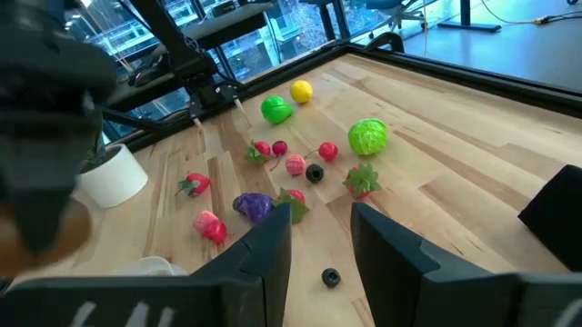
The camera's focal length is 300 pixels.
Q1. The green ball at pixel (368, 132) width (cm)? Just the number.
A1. 4.6

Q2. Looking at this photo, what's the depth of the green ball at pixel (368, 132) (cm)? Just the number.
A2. 36.0

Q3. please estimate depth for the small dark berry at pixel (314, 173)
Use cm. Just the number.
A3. 36.7

